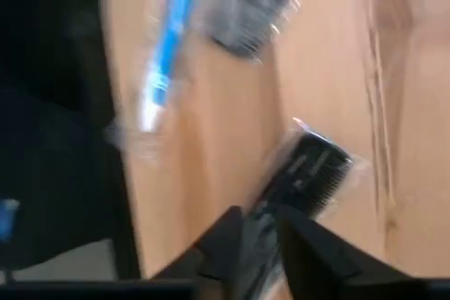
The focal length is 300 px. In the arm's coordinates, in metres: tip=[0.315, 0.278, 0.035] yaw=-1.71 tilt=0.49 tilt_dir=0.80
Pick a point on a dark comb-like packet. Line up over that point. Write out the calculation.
Dark comb-like packet: at (308, 178)
Where the gripper would land: (281, 202)
Error right in the picture ≈ 0.012 m
Error up in the picture ≈ 0.011 m
Picture right, in the arm's axes = (cos(yaw), sin(yaw)) = (cos(-1.71), sin(-1.71)) = (-0.139, -0.990)
Picture up, in the arm's axes = (-sin(yaw), cos(yaw)) = (0.990, -0.139)
Move = error right · picture right + error up · picture up = 0.012 · (-0.139, -0.990) + 0.011 · (0.990, -0.139) = (0.009, -0.013) m
Goal = tip + move = (0.315, 0.278) + (0.009, -0.013) = (0.324, 0.265) m
Length of the move = √(0.009² + (-0.013)²) = 0.016 m
Lined up already (within 0.02 m)? 0.016 < 0.02, so yes
